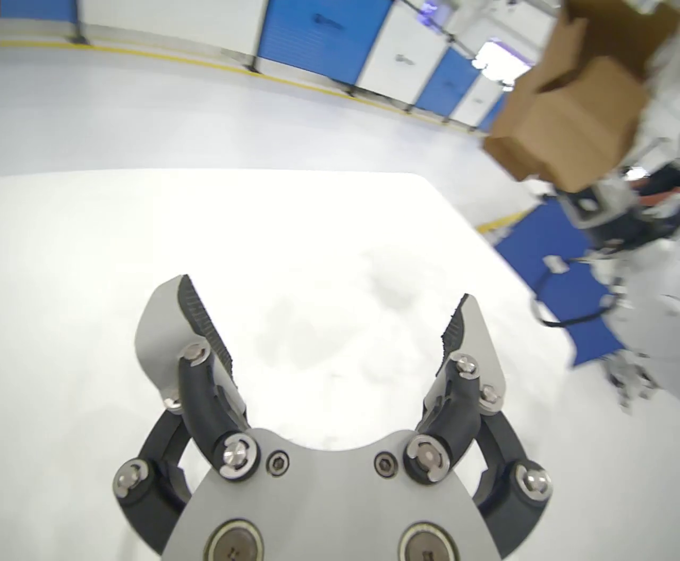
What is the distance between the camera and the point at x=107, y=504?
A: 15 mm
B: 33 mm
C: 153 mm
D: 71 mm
C
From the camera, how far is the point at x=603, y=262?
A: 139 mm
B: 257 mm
B
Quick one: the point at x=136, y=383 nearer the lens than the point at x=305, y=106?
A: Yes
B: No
A
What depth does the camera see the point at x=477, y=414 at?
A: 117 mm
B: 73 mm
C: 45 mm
B
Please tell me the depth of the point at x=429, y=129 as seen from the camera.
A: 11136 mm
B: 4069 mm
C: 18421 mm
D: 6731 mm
B
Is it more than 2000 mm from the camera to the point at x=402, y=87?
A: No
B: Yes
B
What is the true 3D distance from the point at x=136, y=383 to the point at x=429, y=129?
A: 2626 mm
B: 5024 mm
B
